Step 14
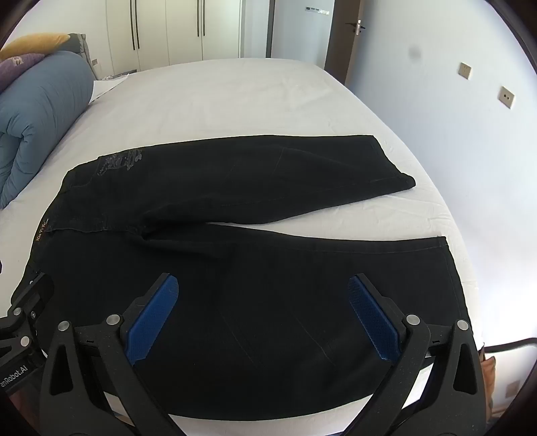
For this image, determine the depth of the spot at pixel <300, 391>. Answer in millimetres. 179
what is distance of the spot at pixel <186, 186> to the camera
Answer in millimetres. 357
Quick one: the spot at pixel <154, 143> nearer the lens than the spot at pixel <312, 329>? no
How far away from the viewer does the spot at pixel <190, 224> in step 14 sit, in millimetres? 319
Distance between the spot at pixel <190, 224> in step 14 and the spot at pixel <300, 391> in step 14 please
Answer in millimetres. 289
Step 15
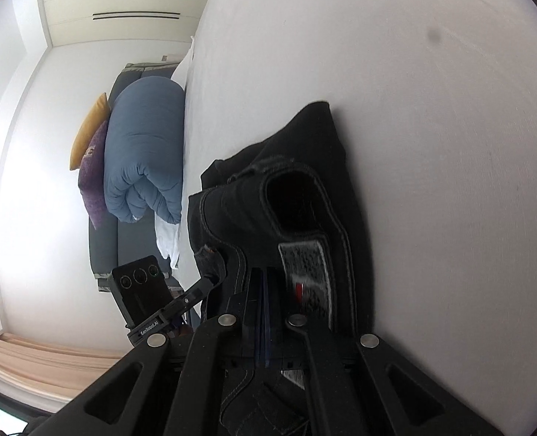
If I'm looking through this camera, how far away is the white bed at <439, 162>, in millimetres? 60
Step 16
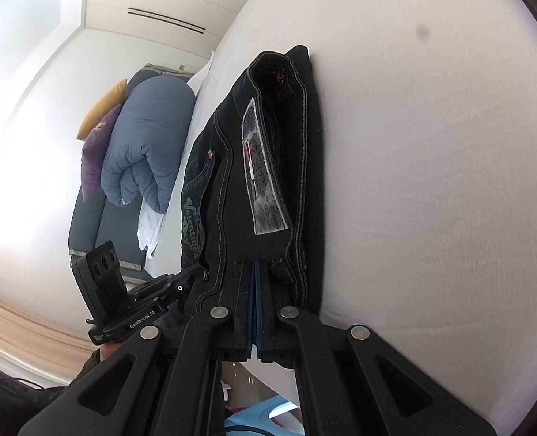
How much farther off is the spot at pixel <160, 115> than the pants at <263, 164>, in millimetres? 759
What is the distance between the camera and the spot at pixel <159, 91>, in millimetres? 955
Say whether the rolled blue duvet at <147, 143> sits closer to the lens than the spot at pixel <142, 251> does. yes
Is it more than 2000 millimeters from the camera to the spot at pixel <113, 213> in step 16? no
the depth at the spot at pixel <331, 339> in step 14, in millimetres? 222
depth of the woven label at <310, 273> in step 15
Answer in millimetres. 109
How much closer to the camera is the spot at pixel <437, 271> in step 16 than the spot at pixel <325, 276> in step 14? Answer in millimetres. 209
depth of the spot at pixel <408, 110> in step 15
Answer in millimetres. 68
